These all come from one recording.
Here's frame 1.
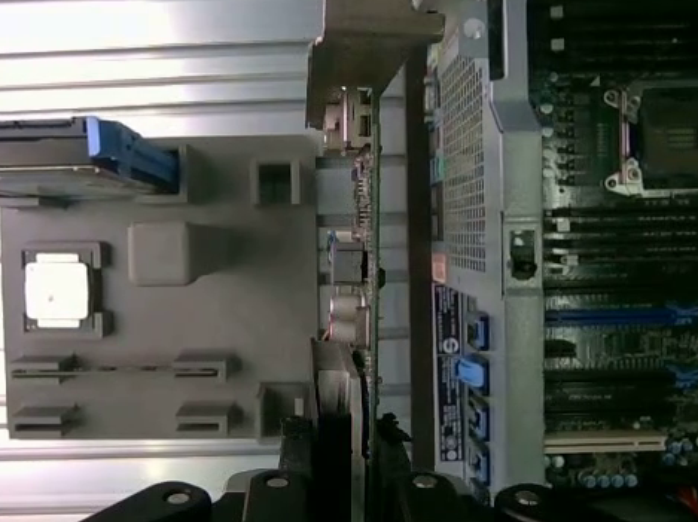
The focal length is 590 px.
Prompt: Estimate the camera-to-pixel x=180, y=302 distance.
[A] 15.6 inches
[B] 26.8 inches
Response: [A]

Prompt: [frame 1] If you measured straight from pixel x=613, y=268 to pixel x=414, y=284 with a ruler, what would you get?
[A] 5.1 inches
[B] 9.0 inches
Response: [A]

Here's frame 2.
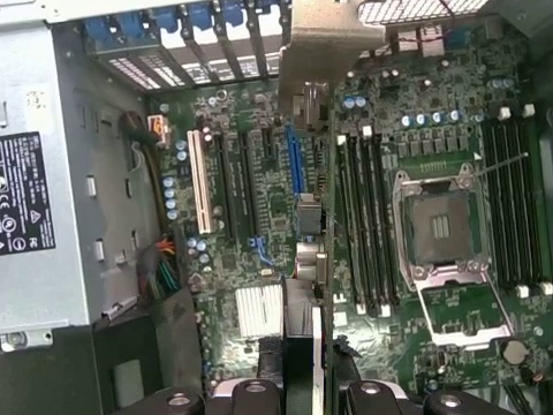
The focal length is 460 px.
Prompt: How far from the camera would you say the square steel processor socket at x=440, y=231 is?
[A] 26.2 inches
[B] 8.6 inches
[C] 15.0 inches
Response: [C]

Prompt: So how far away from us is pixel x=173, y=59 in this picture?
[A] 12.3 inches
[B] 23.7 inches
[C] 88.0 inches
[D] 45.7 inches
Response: [A]

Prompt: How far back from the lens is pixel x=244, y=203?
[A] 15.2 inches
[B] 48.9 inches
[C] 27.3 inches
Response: [A]

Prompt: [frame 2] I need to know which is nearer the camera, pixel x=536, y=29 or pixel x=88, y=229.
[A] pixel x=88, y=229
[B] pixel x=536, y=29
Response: [A]

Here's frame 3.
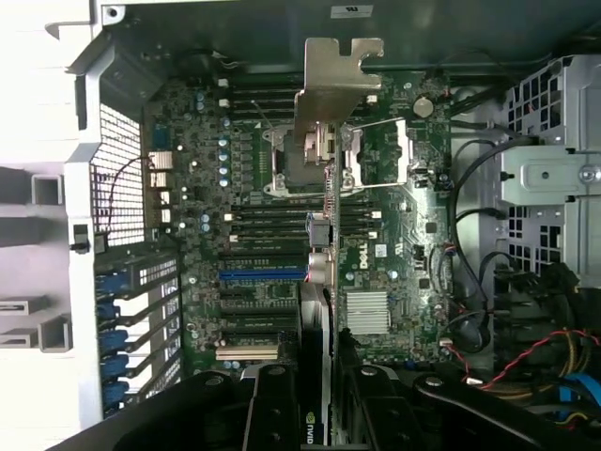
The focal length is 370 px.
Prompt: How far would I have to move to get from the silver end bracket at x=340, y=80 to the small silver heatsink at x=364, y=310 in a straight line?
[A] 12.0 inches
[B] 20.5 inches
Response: [A]

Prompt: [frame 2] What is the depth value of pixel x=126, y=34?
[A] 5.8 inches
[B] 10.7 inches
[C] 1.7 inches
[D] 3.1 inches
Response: [B]

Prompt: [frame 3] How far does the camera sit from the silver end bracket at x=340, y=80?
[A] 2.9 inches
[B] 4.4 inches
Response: [B]

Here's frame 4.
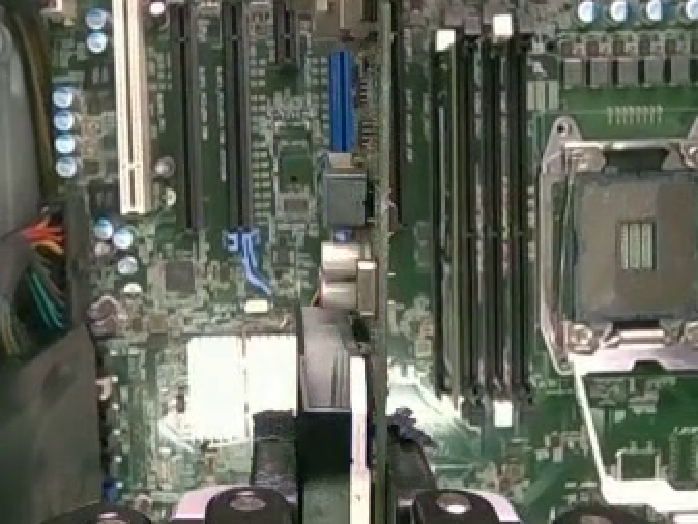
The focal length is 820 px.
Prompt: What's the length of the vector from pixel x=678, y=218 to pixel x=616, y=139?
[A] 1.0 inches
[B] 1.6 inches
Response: [B]

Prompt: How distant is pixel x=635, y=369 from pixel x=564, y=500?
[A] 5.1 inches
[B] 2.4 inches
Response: [B]

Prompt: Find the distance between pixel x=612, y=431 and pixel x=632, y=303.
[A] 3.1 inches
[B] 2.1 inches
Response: [B]

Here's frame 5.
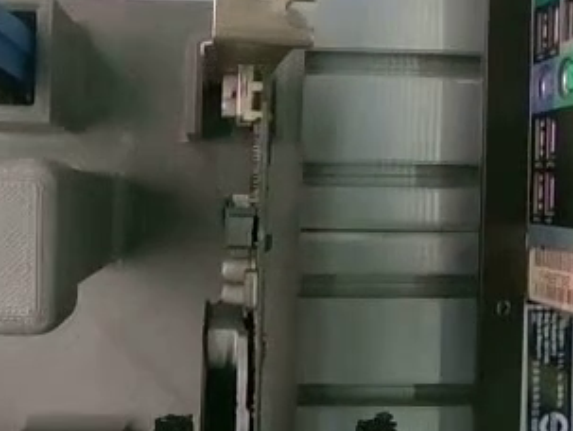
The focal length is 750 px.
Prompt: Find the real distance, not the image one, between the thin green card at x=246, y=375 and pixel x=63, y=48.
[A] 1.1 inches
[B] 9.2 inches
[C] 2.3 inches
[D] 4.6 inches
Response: [D]

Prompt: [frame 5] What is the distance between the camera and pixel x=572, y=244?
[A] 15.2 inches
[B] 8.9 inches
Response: [B]

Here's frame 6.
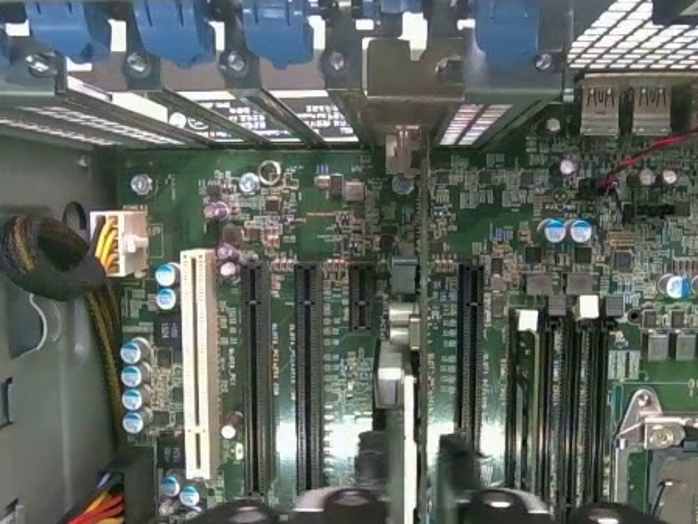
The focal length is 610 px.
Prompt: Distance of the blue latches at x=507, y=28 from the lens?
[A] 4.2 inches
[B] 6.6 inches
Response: [A]

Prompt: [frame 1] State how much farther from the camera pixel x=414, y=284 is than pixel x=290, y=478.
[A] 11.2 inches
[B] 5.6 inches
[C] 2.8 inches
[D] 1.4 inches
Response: [A]

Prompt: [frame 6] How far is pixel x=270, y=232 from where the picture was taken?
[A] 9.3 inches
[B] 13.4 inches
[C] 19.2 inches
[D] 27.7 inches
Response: [A]

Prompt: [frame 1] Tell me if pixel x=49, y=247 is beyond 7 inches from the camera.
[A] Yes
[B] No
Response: [A]

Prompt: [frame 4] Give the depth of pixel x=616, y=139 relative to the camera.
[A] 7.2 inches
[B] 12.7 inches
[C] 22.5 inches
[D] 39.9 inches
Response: [B]

